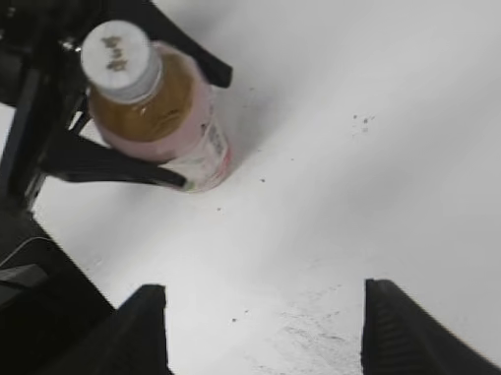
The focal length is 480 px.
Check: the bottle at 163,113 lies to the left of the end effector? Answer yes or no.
yes
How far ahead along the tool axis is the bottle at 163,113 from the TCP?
13.1 centimeters
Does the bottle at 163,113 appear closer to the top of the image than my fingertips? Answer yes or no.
yes
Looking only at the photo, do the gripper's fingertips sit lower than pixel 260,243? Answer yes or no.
yes
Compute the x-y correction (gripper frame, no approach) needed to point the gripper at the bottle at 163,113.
4.6 centimeters to the left / 2.3 centimeters up
